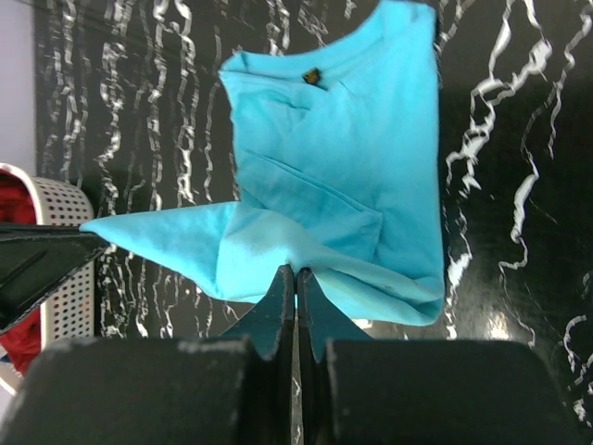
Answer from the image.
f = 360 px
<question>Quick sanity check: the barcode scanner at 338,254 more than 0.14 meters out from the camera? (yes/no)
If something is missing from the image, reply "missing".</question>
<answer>missing</answer>
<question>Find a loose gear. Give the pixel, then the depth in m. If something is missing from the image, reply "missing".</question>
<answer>missing</answer>
